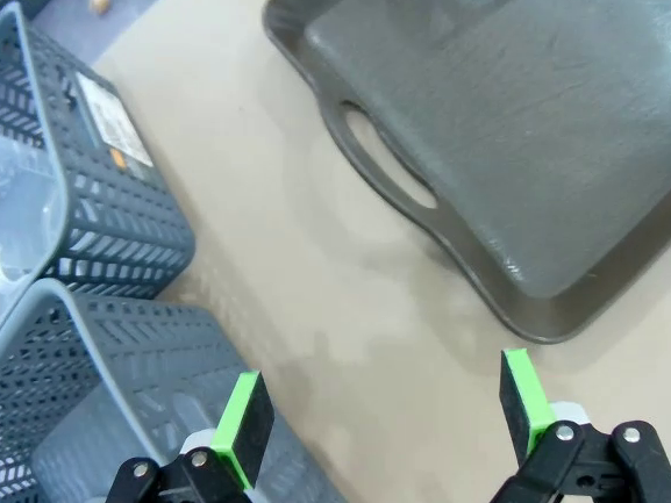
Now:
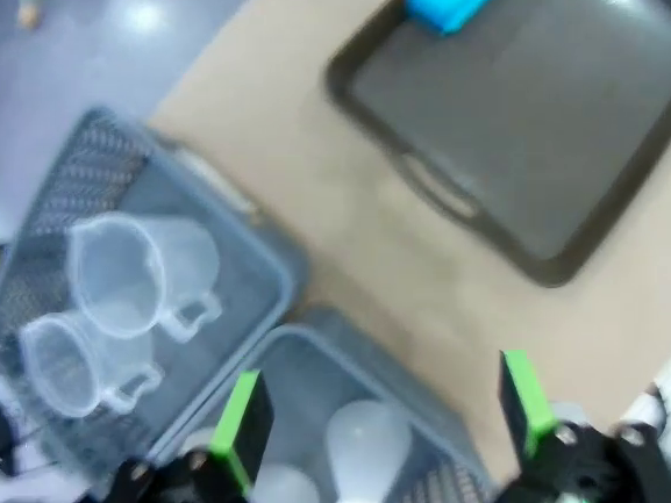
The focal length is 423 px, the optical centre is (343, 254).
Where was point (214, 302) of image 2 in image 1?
hidden
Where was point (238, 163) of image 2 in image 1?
[154, 112]
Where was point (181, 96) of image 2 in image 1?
[126, 40]
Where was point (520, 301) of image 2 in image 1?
[490, 362]
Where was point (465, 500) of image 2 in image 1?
out of view
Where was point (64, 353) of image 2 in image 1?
out of view
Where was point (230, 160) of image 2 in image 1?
[147, 109]
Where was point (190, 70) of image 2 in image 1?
[143, 14]
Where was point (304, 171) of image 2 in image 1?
[218, 126]
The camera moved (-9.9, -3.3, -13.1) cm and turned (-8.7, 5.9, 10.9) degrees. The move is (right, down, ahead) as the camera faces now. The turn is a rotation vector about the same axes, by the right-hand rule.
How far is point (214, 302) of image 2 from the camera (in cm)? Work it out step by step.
Same point in image 1: hidden, so can't triangulate
Depth by eye ≈ 40.1 cm
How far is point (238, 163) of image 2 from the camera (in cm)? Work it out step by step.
Same point in image 1: (154, 112)
Lens distortion: too large to triangulate
Depth by eye ≈ 39.4 cm
